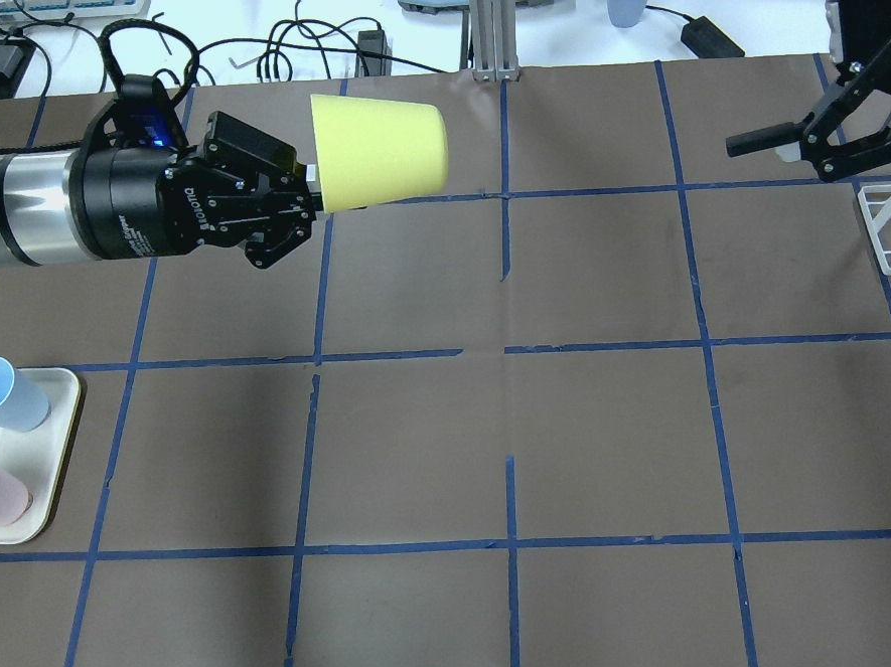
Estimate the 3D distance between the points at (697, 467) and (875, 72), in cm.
52.5
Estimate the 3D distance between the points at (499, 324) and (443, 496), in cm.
23.2
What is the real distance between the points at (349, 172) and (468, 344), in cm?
46.2
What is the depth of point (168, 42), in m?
1.252
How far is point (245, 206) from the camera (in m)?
0.487
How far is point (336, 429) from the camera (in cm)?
85.6
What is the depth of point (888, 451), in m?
0.803
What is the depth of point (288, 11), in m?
1.280
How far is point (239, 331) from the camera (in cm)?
91.4
